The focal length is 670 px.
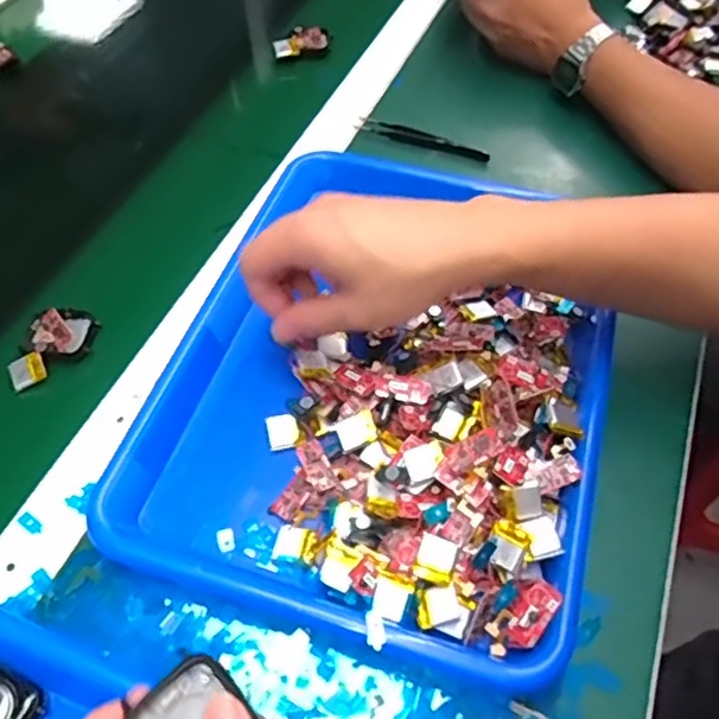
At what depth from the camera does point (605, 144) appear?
560 mm

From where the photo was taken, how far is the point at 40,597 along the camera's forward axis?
1.135ft

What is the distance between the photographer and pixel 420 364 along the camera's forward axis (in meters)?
0.40

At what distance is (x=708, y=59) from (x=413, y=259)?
0.45 m

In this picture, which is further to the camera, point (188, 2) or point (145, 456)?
point (188, 2)

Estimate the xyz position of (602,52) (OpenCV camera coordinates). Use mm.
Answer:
(194, -245, 537)

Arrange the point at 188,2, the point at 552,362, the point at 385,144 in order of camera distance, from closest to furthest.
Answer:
1. the point at 552,362
2. the point at 385,144
3. the point at 188,2

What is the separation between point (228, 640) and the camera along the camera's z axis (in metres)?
0.34

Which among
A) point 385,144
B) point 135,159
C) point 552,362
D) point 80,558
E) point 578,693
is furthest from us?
point 135,159

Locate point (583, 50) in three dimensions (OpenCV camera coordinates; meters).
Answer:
(0.183, -0.253, 0.550)

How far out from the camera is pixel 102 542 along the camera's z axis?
33.6cm

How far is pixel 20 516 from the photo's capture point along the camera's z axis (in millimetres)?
371

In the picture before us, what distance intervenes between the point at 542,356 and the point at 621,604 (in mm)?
145

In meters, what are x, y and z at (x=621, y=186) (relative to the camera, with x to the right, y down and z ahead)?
(0.216, -0.143, 0.555)

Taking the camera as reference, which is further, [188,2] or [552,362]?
[188,2]

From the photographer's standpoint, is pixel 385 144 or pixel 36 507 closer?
pixel 36 507

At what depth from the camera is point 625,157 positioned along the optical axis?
1.804 feet

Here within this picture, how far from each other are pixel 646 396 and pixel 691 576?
80.0cm

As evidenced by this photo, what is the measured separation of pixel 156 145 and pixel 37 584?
3.429 ft

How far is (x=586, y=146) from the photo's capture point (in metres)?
0.57

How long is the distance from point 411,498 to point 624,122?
377 millimetres

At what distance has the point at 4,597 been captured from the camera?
34.5 centimetres

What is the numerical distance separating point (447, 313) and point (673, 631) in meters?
0.90
